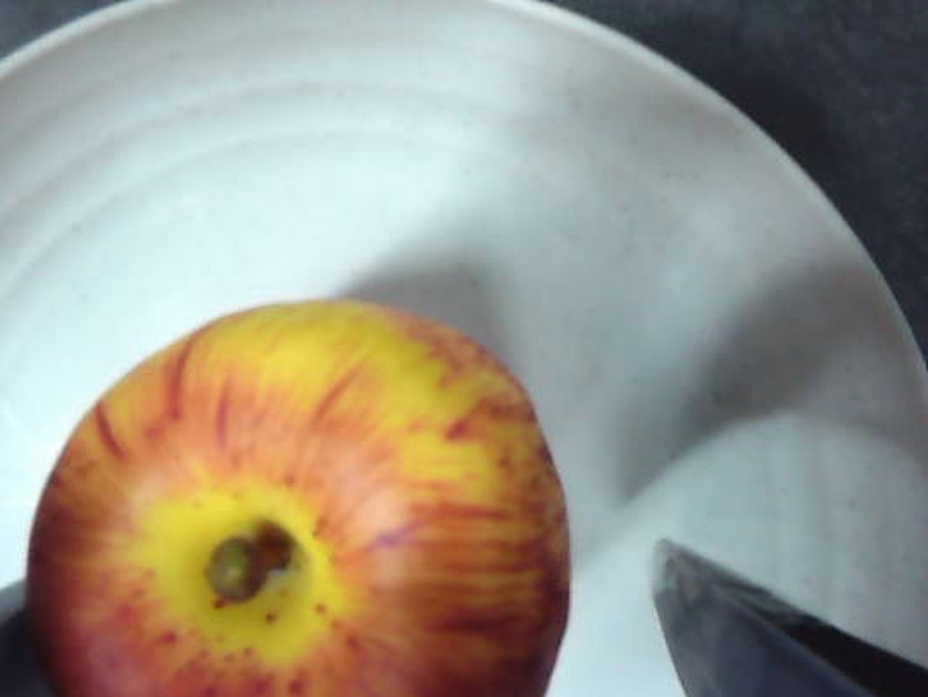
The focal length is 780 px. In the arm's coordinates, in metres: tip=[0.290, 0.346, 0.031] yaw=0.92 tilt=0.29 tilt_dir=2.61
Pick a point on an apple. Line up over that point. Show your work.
Apple: at (299, 561)
Where the gripper would land: (389, 561)
Error right in the image: about -0.008 m
Error up in the image: about 0.013 m
Image right, in the arm's axes = (cos(yaw), sin(yaw)) = (cos(0.92), sin(0.92)) = (0.606, 0.796)
Image up, in the arm's axes = (-sin(yaw), cos(yaw)) = (-0.796, 0.606)
Move = error right * image right + error up * image up = -0.008 * (0.606, 0.796) + 0.013 * (-0.796, 0.606) = (-0.015, 0.002) m
Target = tip + move = (0.290, 0.346) + (-0.015, 0.002) = (0.275, 0.348) m
Length of the move = sqrt((-0.015)^2 + 0.002^2) = 0.015 m
Lined up before moving (within 0.02 m)? 0.015 < 0.02, so yes
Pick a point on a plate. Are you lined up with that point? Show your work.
Plate: at (601, 209)
Where the gripper would land: (389, 561)
Error right in the image: about 0.036 m
Error up in the image: about 0.061 m
Image right, in the arm's axes = (cos(yaw), sin(yaw)) = (cos(0.92), sin(0.92)) = (0.606, 0.796)
Image up, in the arm's axes = (-sin(yaw), cos(yaw)) = (-0.796, 0.606)
Move = error right * image right + error up * image up = 0.036 * (0.606, 0.796) + 0.061 * (-0.796, 0.606) = (-0.027, 0.066) m
Target = tip + move = (0.290, 0.346) + (-0.027, 0.066) = (0.263, 0.412) m
Length of the move = sqrt((-0.027)^2 + 0.066^2) = 0.071 m
Lined up (within 0.02 m)? 0.071 >= 0.02, so no
